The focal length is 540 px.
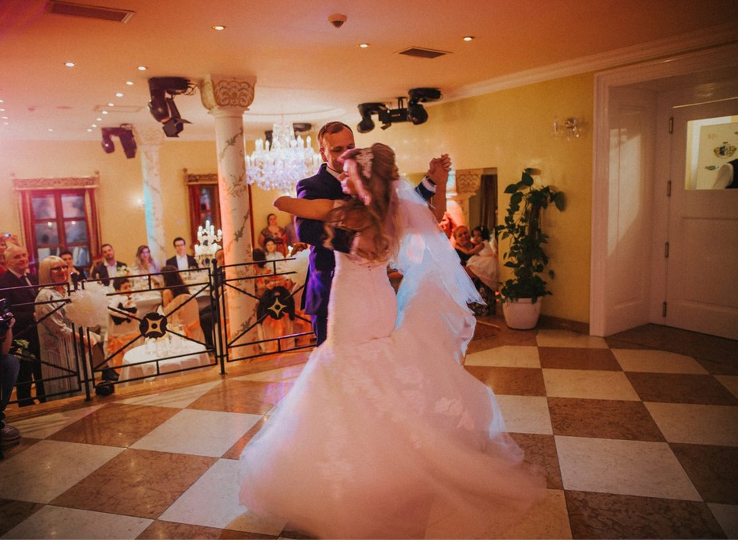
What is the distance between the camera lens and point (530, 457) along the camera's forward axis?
3105 millimetres

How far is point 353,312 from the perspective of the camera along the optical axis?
251 centimetres

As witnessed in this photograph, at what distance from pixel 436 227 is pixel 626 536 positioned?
160 cm

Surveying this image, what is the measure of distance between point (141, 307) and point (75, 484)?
5.23 meters

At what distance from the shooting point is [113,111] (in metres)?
8.40

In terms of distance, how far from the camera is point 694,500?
103 inches

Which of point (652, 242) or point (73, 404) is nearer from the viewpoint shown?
point (73, 404)

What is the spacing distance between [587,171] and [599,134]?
414 mm

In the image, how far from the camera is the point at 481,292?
6904 mm

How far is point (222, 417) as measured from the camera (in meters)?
3.82

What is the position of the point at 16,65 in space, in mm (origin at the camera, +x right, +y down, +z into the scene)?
(-3374, -2023, 5133)

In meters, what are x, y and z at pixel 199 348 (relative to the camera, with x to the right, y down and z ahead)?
(-1.72, 0.73, 5.49)

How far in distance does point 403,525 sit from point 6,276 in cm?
418

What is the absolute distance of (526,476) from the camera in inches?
108

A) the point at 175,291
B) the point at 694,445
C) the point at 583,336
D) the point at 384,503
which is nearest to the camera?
the point at 384,503

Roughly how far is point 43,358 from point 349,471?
3431mm

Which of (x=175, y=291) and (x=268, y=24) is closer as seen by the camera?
(x=268, y=24)

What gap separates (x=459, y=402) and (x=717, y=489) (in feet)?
4.51

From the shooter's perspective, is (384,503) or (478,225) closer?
(384,503)

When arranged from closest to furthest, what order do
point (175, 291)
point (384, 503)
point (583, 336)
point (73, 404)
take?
point (384, 503)
point (73, 404)
point (583, 336)
point (175, 291)

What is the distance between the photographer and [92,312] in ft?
13.6

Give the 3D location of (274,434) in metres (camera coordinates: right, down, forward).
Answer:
(-0.43, 0.72, 2.48)

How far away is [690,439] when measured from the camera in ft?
10.8
